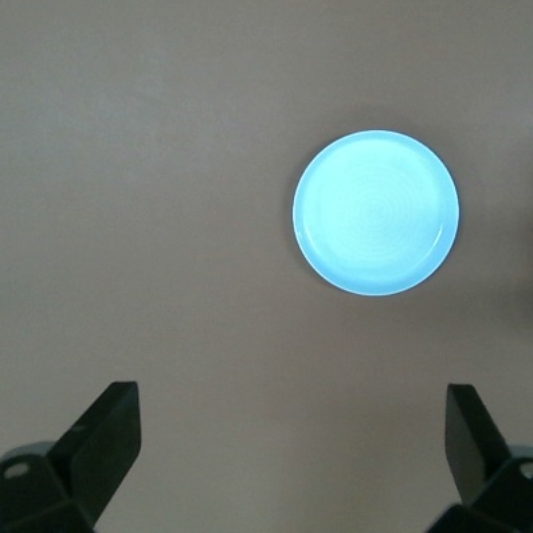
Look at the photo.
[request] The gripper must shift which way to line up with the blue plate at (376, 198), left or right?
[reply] right
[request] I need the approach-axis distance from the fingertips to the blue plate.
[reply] 438 mm
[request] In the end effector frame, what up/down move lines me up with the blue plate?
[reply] up 45 mm
